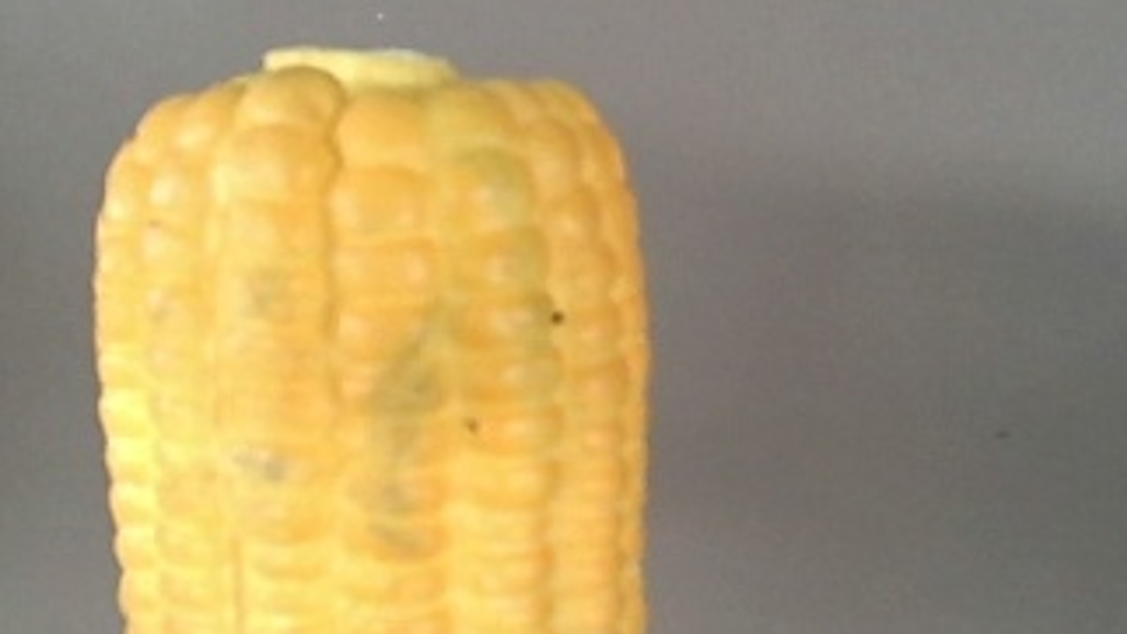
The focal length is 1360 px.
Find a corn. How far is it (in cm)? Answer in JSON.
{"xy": [369, 285], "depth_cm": 10.3}
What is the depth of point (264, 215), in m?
0.103
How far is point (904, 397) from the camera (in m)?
0.508
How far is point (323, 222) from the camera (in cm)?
10.4
